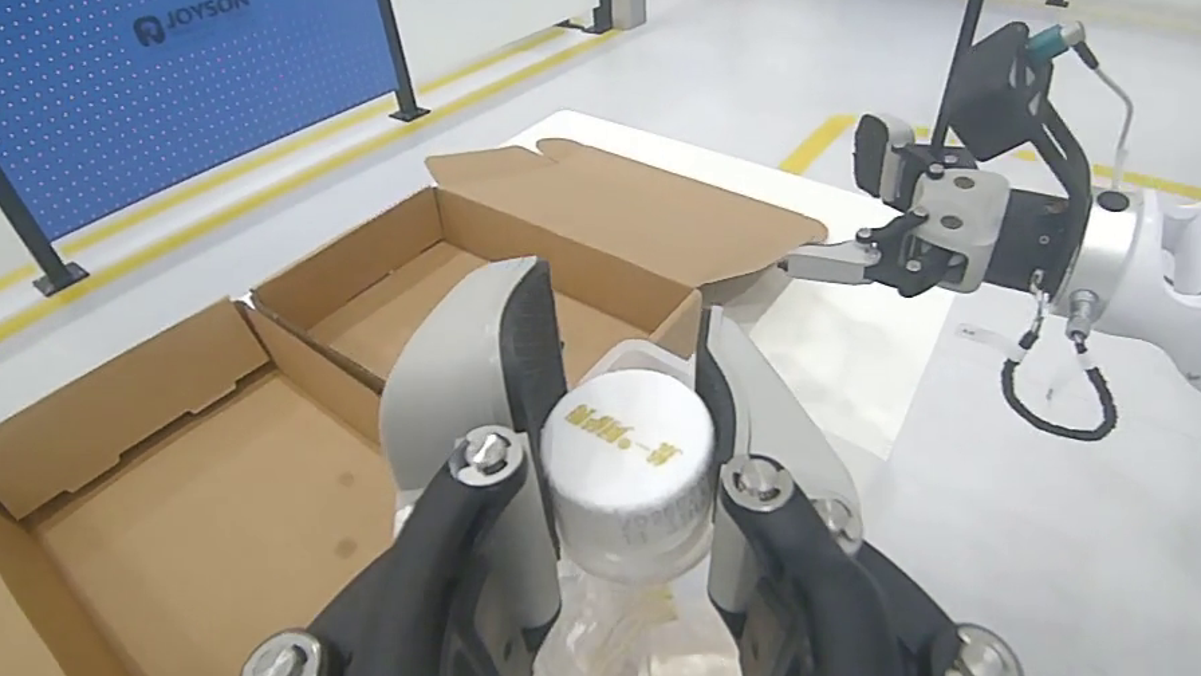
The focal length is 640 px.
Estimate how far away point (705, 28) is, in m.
3.57
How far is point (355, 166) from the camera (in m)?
2.51
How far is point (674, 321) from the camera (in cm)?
51.1
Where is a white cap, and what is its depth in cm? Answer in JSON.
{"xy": [629, 444], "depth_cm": 11.3}
